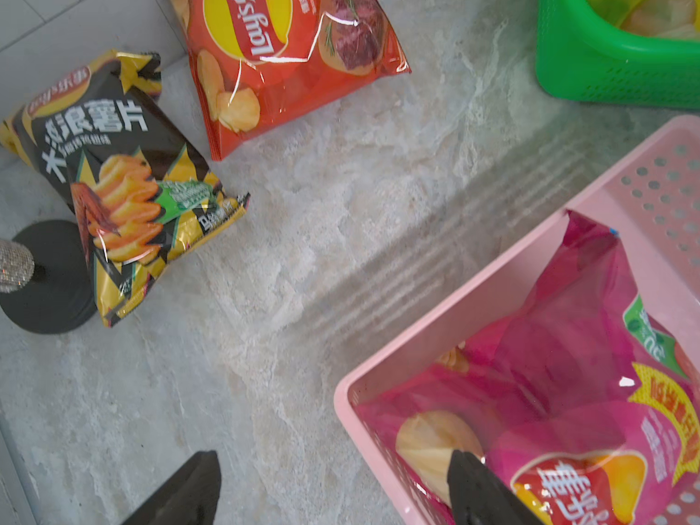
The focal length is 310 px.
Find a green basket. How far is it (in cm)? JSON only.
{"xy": [597, 63], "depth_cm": 25.5}
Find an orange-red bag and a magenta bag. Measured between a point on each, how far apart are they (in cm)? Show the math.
Orange-red bag: at (281, 55), depth ≈ 28.0 cm
Magenta bag: at (573, 395), depth ≈ 18.2 cm
Gap in the image plane ≈ 31.9 cm
Depth gap = 28.0 - 18.2 = 9.8 cm
Total distance = √(gap in the image plane² + depth gap²) = √(31.9² + 9.8²) = 33.4 cm
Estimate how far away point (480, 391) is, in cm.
21.3
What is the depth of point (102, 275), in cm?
24.6
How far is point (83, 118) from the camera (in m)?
0.245
